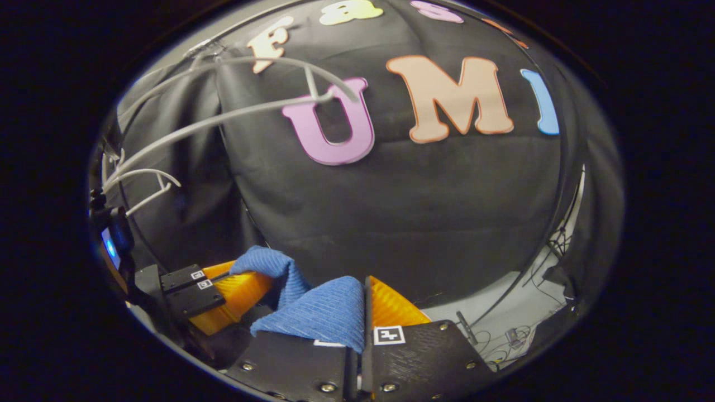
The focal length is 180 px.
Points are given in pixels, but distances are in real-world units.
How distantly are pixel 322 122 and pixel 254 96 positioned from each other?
0.321 metres

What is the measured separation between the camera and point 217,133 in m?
0.492

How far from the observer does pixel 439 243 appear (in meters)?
0.598

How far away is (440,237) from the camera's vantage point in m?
0.586

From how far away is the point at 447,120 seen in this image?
41.0cm

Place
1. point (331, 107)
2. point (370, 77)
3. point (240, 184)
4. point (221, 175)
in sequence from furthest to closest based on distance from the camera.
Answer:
point (240, 184) → point (221, 175) → point (331, 107) → point (370, 77)

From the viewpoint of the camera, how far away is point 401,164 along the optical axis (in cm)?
51.7

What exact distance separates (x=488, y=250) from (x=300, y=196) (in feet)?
2.571

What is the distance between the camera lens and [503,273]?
2.047 feet

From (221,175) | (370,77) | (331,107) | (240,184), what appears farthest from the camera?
(240,184)

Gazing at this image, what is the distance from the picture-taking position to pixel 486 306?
2.172 feet

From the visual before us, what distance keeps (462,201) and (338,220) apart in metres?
0.440

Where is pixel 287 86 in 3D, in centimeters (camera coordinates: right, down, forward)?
(-24.0, -44.9, 43.3)

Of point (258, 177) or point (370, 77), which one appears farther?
point (258, 177)

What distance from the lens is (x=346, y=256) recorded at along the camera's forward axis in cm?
71.0

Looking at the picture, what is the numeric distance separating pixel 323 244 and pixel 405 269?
1.181 feet

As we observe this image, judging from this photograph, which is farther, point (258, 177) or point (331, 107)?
point (258, 177)

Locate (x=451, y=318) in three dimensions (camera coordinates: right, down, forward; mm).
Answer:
(507, 709, 697)

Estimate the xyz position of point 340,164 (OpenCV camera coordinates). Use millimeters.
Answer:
(-61, -150, 569)

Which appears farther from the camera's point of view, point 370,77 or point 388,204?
point 388,204

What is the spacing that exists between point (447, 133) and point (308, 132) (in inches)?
17.02

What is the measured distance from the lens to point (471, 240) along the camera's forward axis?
1.854 feet

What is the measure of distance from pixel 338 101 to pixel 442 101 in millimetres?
306
